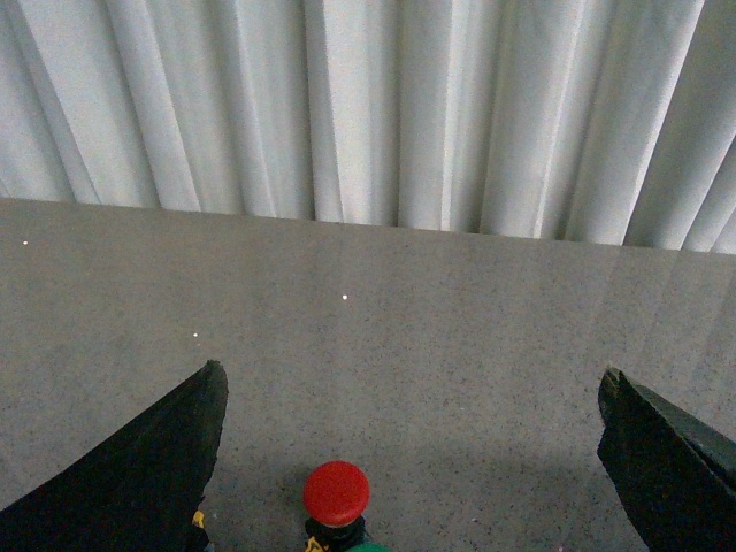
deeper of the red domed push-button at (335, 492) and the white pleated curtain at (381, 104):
The white pleated curtain.
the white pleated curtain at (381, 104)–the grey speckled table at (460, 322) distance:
32.2 cm.
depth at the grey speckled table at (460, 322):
52.4 cm.
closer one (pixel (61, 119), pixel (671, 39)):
Pixel (671, 39).
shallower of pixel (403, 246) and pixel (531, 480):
Pixel (531, 480).
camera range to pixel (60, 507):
6.1 cm.
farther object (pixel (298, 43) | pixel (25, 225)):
Pixel (25, 225).
